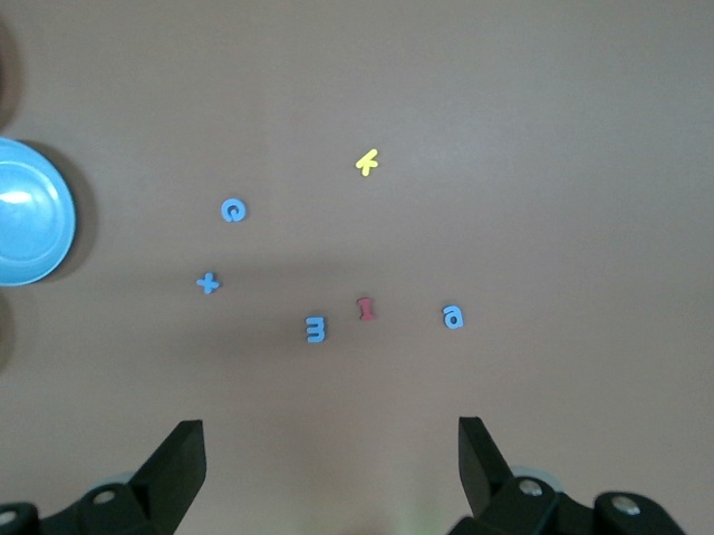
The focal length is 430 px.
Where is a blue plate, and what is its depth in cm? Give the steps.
Location: (38, 220)
Endpoints: (37, 153), (37, 280)
Apparent size = 280 - 153 = 127 px
Physical size ≈ 17.3 cm
Depth = focal length * physical size / apparent size = 430 * 17.3 / 127 = 58.6 cm
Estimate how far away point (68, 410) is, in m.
0.655
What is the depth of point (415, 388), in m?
0.638
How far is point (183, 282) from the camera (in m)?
0.614
